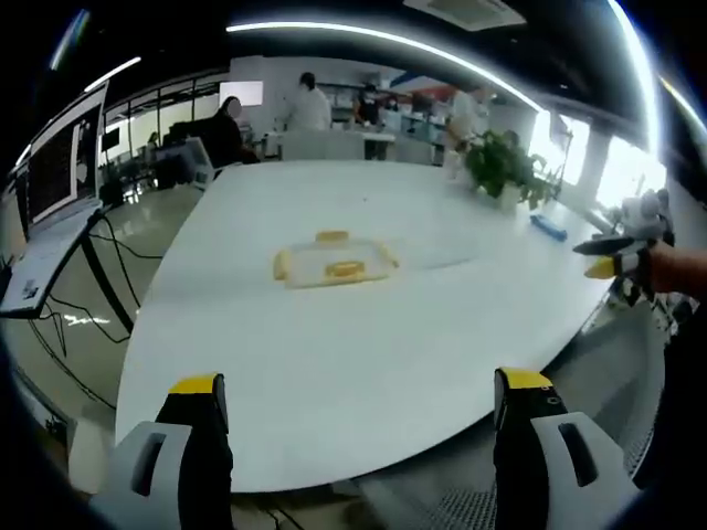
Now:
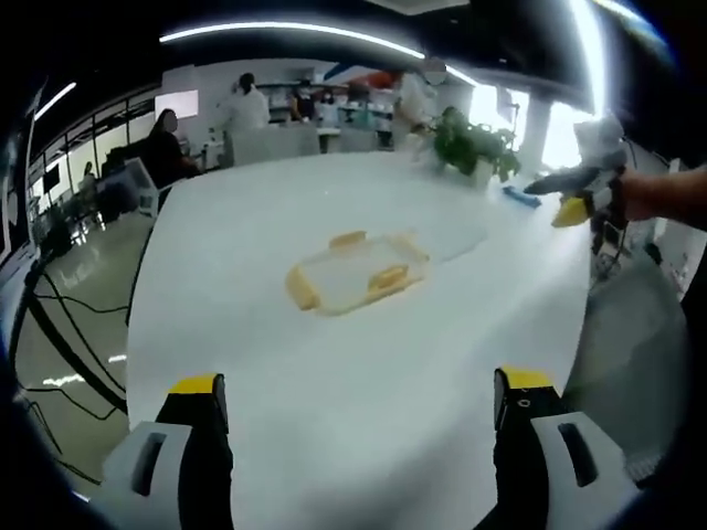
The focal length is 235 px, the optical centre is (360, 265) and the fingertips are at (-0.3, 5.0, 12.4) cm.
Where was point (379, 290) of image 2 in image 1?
[335, 278]
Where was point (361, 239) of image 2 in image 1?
[344, 238]
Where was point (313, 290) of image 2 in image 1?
[285, 267]
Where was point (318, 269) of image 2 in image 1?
[301, 255]
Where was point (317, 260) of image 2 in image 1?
[305, 248]
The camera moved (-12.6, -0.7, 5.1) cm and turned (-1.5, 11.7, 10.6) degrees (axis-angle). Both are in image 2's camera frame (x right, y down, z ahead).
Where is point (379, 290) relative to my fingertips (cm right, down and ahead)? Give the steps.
In image 1: (335, 278)
Lens distortion: small
Corrected for the turn = (335, 278) rotated by (1.5, -11.7, -10.6) degrees = (287, 281)
Disparity in x = 287 - 379 = -92 px
Pixels from centre = 287 - 360 = -73 px
Depth = (focal length · move right - pixels from centre · move ahead) / disparity = (235 · (-12.6) - (-73) · 5.1) / (-92) = (-2961 - (-372.3)) / (-92) = -2588.7 / (-92) = 28.1 cm
Right of the camera = (x - centre x) · depth / focal length = (379 - 360) · 28.1 / 235 = 2.3 cm
Down from the camera = (y - centre y) · depth / focal length = (290 - 265) · 28.1 / 235 = 3.0 cm
From the fingertips = (right, down, depth) - fingertips = (2.3, 3.0, 28.1) - (-0.3, 5.0, 12.4) = (2.6, -2.0, 15.7) cm
Is that point where the fingertips would close? no
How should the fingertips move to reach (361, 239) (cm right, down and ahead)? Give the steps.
In image 1: (344, 238)
Lens distortion: small
Corrected for the turn = (344, 238) rotated by (1.5, -11.7, -10.6) degrees = (289, 239)
Disparity in x = 289 - 361 = -72 px
Pixels from centre = 289 - 360 = -71 px
Depth = (focal length · move right - pixels from centre · move ahead) / disparity = (235 · (-12.6) - (-71) · 5.1) / (-72) = (-2961 - (-362.1)) / (-72) = -2598.9 / (-72) = 36.1 cm
Right of the camera = (x - centre x) · depth / focal length = (361 - 360) · 36.1 / 235 = 0.2 cm
Down from the camera = (y - centre y) · depth / focal length = (239 - 265) · 36.1 / 235 = -4.0 cm
From the fingertips = (right, down, depth) - fingertips = (0.2, -4.0, 36.1) - (-0.3, 5.0, 12.4) = (0.5, -9.0, 23.7) cm
Is that point where the fingertips would close? no
